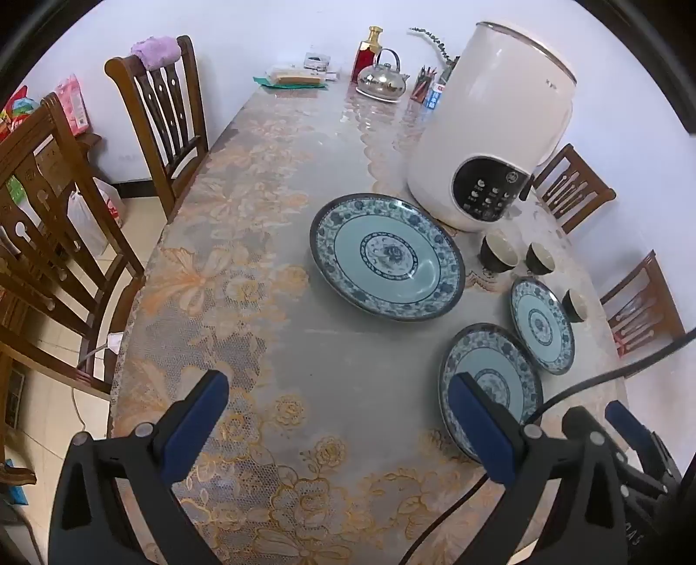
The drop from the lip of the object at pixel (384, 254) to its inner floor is 1.4 centimetres.
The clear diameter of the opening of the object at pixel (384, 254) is 16.1 centimetres.
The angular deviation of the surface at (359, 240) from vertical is 87 deg.
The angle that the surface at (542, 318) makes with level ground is 1 deg.
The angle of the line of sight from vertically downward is 37 deg.
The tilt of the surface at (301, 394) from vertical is 90 deg.
